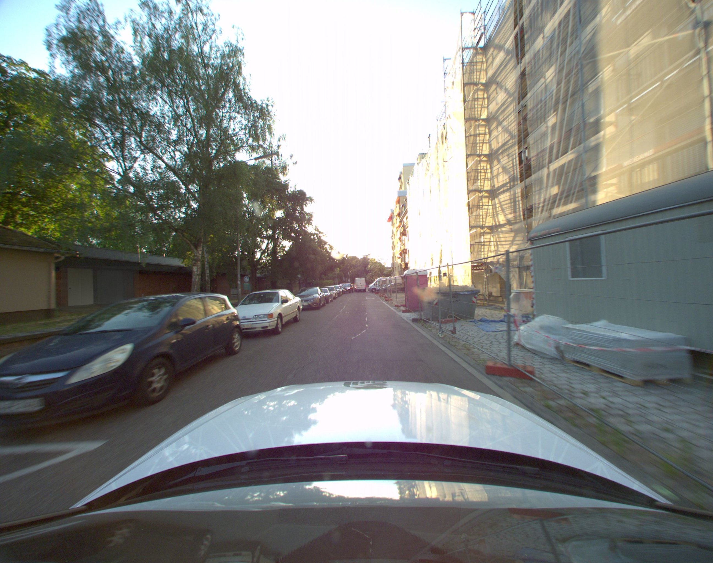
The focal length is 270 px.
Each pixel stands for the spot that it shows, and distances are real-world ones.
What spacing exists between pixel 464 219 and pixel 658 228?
39.1 feet

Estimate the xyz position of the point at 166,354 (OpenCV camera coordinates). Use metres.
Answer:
(-2.91, 1.10, 3.99)

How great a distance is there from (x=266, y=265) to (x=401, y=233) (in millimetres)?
28653

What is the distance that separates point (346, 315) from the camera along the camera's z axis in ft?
42.3

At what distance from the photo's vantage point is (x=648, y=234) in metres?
4.07

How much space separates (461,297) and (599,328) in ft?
19.1

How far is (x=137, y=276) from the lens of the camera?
979 inches

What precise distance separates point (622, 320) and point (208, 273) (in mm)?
22438

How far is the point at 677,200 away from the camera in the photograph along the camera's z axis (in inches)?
145

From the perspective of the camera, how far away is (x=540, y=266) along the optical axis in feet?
21.0

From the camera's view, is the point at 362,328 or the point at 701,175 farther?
the point at 362,328

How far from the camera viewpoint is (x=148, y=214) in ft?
37.1

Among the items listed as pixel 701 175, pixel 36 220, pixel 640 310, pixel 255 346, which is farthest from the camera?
pixel 36 220

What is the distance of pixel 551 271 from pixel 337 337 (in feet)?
18.0

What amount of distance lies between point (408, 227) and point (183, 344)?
124ft

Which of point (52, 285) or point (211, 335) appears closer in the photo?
point (211, 335)

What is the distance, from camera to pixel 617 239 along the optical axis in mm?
4548

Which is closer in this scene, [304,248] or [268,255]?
[268,255]

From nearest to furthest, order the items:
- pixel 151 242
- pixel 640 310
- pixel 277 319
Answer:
1. pixel 640 310
2. pixel 277 319
3. pixel 151 242

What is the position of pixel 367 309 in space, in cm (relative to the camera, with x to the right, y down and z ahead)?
(37, 179, 1656)

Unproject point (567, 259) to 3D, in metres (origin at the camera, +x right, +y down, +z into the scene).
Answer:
(4.32, -0.43, 5.58)

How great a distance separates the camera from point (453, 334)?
6.78 m

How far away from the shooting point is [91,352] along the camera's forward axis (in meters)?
3.15
